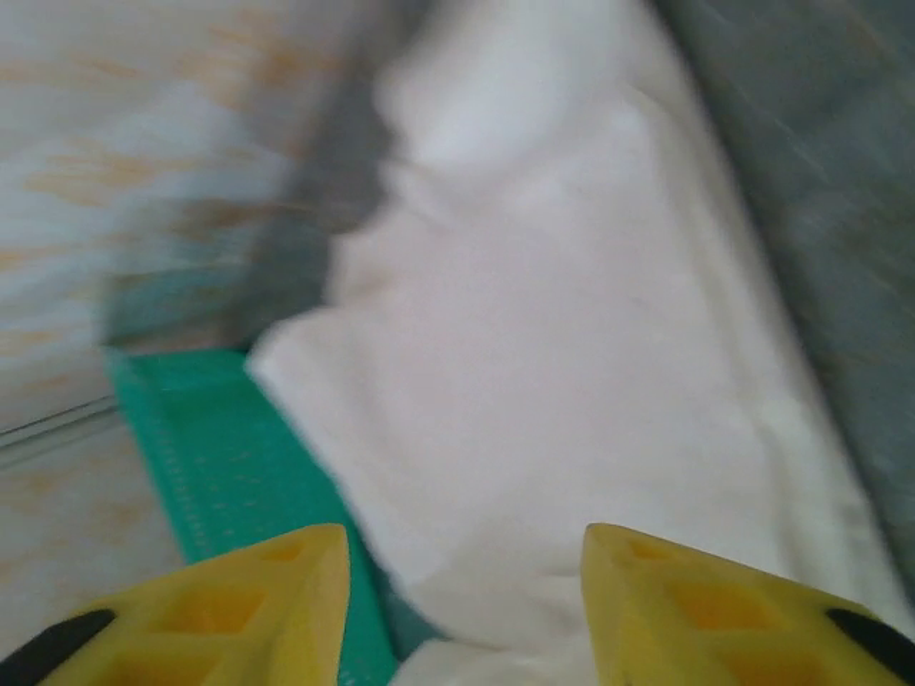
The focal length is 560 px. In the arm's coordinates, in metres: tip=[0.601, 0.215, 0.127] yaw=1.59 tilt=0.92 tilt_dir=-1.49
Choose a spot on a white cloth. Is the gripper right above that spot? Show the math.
White cloth: pixel (551, 349)
Going straight down, the gripper lands at: (754, 367)
Offset right in the picture ≈ -0.067 m
Offset up in the picture ≈ -0.025 m, ignoring height (the point only appears above the landing spot because of the viewpoint)
Picture right, in the arm's axes = (cos(yaw), sin(yaw)) = (cos(1.59), sin(1.59)) = (-0.019, 1.000)
Picture up, in the arm's axes = (-sin(yaw), cos(yaw)) = (-1.000, -0.019)
Move = offset right × picture right + offset up × picture up = -0.067 × (-0.019, 1.000) + (-0.025) × (-1.000, -0.019) = (0.026, -0.067) m
New position = tip + move = (0.601, 0.215) + (0.026, -0.067) = (0.627, 0.148) m
Length of the move = √(0.026² + (-0.067)²) = 0.072 m
Lined up (within 0.02 m)? 0.072 ≥ 0.02, so no
